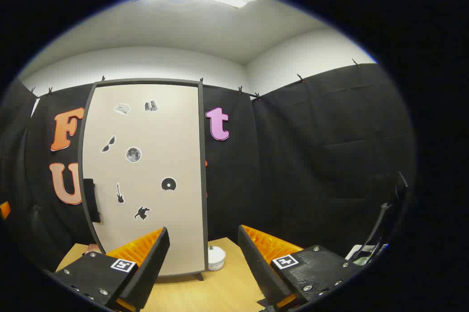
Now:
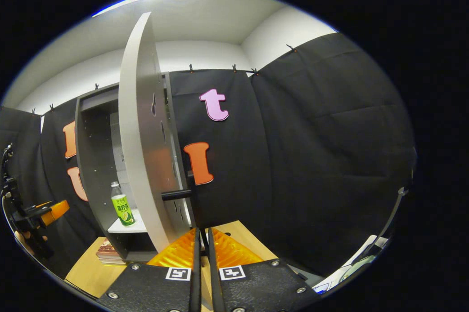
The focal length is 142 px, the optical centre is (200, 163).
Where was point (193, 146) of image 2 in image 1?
hidden
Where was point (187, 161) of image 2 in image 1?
hidden
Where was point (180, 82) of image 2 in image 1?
hidden
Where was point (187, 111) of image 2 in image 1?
hidden
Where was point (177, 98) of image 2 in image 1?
hidden
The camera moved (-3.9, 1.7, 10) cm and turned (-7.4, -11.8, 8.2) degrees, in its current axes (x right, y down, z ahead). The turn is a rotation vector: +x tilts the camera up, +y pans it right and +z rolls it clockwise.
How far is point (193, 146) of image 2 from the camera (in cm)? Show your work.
In image 1: hidden, so can't triangulate
Depth ≈ 43.5 cm
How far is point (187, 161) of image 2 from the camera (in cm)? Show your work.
In image 1: hidden, so can't triangulate
Depth ≈ 43.9 cm
